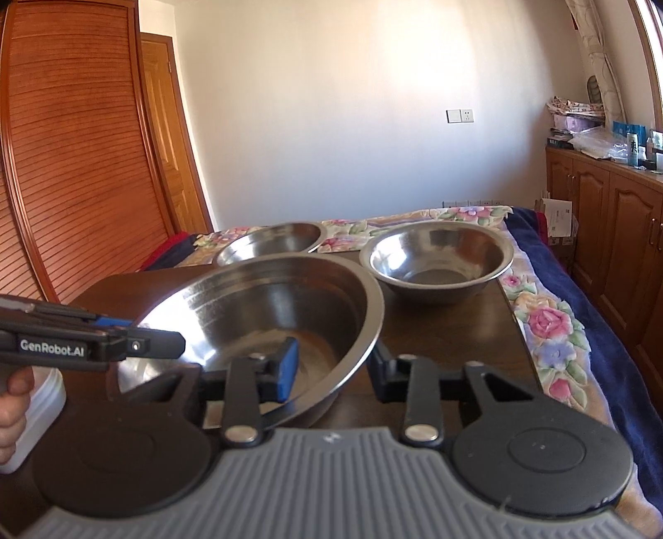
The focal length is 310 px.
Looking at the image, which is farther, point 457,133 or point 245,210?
point 245,210

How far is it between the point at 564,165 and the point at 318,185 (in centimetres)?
157.3

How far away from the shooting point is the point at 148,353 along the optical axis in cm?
15.4

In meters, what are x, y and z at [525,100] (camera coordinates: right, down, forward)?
(1.183, -1.068, 1.400)

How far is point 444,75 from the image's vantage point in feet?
4.868

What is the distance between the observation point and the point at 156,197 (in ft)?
3.846

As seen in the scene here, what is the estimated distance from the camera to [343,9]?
1401mm

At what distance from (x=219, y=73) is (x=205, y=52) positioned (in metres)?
0.243

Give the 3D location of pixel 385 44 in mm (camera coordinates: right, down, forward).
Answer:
(316, -1387, 1473)

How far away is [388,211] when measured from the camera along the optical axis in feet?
6.469

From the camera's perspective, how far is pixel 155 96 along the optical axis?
1631 millimetres

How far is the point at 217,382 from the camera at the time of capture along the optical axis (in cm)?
8.0

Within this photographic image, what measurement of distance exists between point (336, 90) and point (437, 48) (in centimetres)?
69.9

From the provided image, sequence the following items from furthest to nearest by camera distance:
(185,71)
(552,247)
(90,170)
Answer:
(185,71) > (552,247) > (90,170)

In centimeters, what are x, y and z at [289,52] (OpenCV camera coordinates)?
(-29.1, -143.2, 161.1)

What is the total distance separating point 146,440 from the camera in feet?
0.161

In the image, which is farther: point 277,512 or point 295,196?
point 295,196

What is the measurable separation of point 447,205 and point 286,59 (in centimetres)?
143.7

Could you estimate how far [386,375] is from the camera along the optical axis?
0.091 metres

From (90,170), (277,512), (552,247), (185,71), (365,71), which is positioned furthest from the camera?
(185,71)

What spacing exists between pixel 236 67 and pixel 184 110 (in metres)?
0.542

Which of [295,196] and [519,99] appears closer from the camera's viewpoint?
[519,99]

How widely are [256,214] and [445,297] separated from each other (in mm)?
2154
